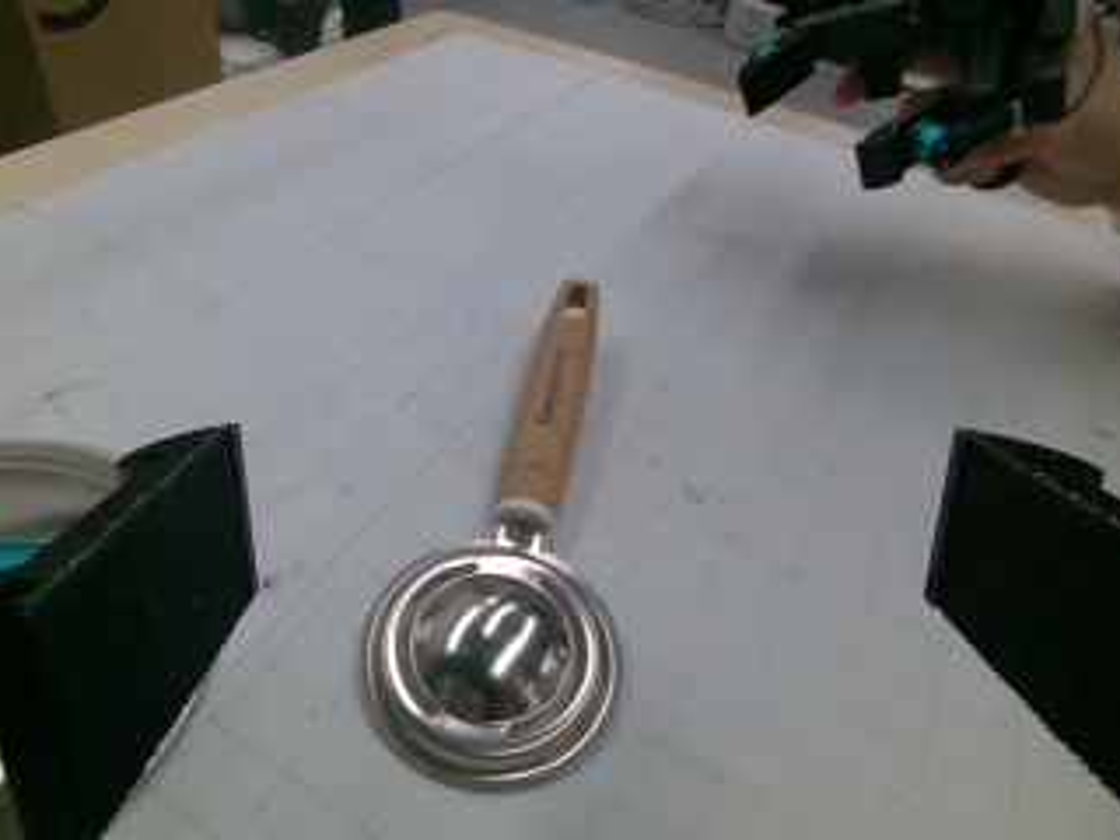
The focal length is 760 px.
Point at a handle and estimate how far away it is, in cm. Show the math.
Location: (554, 400)
Edges: (521, 396), (582, 412)
Size in pixels = sqrt((582 - 521)**2 + (412 - 396)**2) = 63 px
Physical size ~ 2.2 cm
Distance from the camera = focal length * physical size / size in pixels = 760 * 2.2 / 63 = 26.5 cm
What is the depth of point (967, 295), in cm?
40.4
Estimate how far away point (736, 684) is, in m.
0.220
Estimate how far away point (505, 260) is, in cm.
37.3
